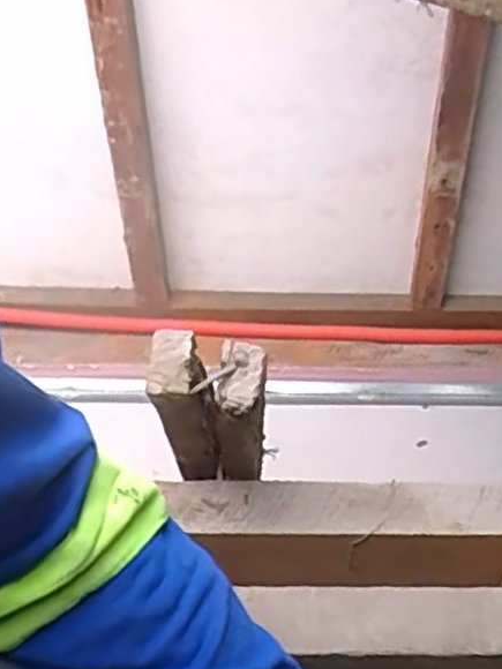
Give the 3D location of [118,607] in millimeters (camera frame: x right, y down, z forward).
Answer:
(-54, 111, 307)

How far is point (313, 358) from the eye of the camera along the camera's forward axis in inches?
48.34

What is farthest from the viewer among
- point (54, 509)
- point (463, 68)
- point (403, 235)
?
point (403, 235)

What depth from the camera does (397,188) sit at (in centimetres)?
112.5

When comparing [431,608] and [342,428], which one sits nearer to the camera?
[431,608]

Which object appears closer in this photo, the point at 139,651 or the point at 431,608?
the point at 139,651

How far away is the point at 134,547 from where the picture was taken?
12.32 inches

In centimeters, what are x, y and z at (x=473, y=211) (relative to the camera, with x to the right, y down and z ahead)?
(36.0, -19.5, 125.5)

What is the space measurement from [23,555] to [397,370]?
38.47 inches

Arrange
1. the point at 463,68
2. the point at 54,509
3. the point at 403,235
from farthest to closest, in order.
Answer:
the point at 403,235, the point at 463,68, the point at 54,509

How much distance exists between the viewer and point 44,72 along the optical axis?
1.062 m

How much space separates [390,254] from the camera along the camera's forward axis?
1193 millimetres

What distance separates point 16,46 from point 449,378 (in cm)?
73.9

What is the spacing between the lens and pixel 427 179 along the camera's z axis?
109.4cm

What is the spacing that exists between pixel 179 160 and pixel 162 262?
16.5 cm

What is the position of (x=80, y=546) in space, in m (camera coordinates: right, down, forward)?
(-0.064, 0.080, 0.289)

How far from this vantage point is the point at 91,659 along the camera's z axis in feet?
0.995

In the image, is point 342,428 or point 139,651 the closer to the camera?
point 139,651

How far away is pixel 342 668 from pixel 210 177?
2.813ft

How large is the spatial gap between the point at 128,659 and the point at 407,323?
98.3cm

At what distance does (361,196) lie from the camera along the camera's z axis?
114.8 centimetres

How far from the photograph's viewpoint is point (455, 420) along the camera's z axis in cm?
117.8

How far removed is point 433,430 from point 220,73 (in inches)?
22.92
